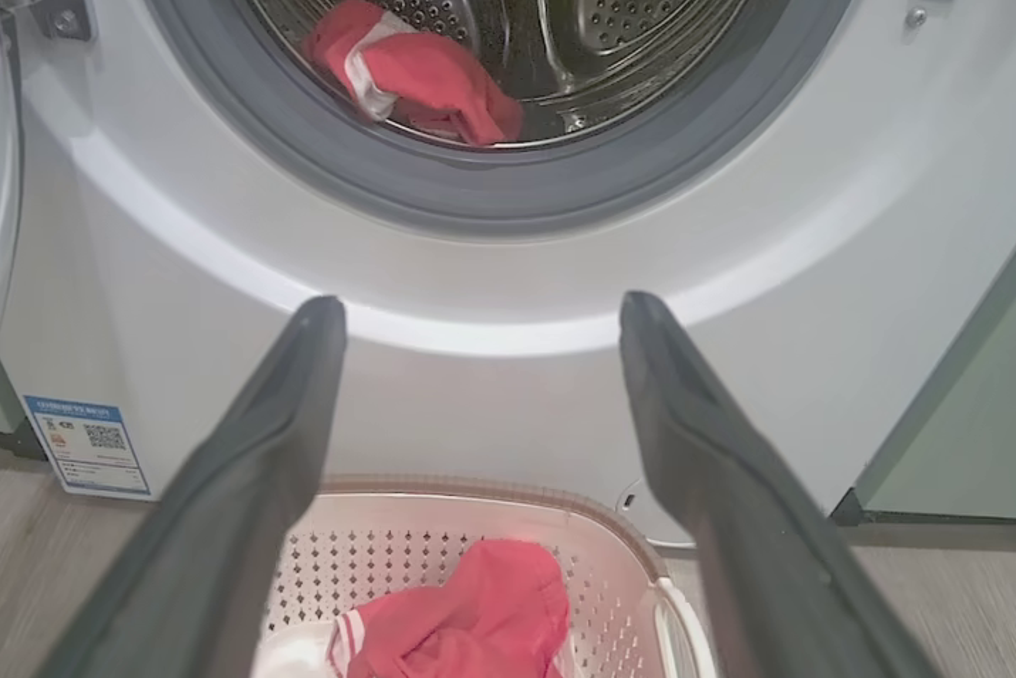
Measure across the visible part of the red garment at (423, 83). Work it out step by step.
Physical size: about 14.3 cm
Edges: (312, 32), (520, 128)
Size in the image = sqrt((520 - 312)^2 + (128 - 32)^2) = 229 px
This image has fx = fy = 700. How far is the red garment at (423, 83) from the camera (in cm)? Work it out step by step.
Distance from the camera = focal length * physical size / size in the image = 700 * 14.3 / 229 = 43.7 cm
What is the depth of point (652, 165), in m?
0.378
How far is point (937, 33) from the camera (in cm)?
33.0
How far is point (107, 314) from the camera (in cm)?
43.7
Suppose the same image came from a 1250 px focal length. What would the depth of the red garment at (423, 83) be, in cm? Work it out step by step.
Distance from the camera = focal length * physical size / size in the image = 1250 * 14.3 / 229 = 78.1 cm
